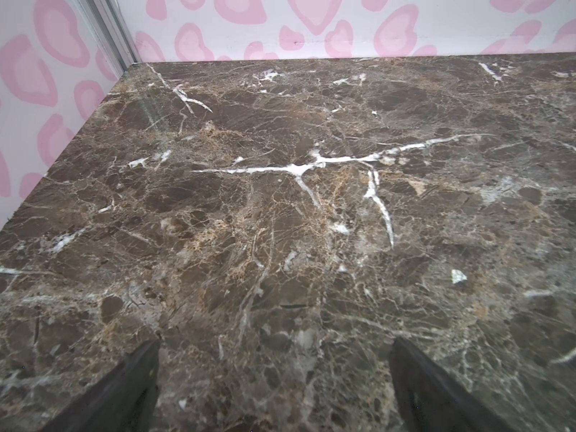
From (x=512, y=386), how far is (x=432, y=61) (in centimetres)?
34.7

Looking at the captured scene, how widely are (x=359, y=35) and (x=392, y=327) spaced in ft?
1.17

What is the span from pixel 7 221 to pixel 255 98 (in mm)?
283

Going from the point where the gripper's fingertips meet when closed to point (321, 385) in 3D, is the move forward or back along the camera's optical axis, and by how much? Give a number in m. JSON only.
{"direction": "forward", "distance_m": 0.044}

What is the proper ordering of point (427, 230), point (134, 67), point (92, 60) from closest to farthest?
point (427, 230) → point (92, 60) → point (134, 67)

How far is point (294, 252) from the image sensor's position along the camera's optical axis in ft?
0.60

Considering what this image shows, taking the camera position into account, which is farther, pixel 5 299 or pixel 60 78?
pixel 60 78

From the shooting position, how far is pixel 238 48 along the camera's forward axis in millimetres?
362

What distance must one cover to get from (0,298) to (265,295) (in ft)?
0.65

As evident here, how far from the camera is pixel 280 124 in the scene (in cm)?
26.5

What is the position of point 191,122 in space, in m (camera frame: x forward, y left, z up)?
(0.274, 0.112, 0.102)

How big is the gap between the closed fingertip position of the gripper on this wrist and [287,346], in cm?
6.0

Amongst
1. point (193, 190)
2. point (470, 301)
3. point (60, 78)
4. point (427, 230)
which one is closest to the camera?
point (470, 301)

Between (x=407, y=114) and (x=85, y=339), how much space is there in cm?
33.7

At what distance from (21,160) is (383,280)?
36.7cm

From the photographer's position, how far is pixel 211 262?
7.06 inches

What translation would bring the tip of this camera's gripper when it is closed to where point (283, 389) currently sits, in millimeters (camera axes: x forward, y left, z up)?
(43, -2, -42)

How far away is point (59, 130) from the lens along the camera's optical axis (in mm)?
278

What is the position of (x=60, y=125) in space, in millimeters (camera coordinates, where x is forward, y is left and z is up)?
(279, 278, 104)

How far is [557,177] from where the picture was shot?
0.710ft

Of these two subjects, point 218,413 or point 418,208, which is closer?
point 218,413

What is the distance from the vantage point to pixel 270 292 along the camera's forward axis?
167 mm

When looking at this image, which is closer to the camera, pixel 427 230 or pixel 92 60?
pixel 427 230

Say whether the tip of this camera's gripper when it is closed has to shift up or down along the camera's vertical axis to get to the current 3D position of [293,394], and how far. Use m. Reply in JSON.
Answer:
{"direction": "down", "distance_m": 0.044}

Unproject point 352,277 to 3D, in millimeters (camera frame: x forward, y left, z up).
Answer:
(172, -44, -41)

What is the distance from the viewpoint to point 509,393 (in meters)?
0.14

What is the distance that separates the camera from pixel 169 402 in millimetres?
134
